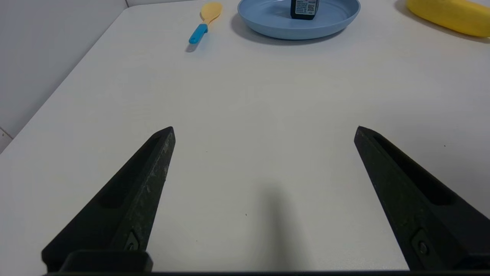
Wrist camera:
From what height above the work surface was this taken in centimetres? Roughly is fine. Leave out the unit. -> 17
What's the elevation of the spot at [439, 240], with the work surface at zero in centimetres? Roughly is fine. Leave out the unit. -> 10
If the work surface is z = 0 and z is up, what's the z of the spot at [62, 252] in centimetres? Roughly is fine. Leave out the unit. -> 11
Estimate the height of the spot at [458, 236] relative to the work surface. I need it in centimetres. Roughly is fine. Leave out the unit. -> 10
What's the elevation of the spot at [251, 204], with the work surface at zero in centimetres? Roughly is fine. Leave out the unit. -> 0
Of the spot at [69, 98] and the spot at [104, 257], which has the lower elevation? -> spot at [69, 98]
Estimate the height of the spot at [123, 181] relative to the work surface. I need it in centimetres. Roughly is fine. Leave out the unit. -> 10
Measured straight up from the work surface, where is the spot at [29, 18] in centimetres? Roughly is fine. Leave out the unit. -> 7
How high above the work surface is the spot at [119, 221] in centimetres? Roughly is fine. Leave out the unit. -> 11
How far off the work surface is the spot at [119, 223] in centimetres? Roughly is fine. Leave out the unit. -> 11
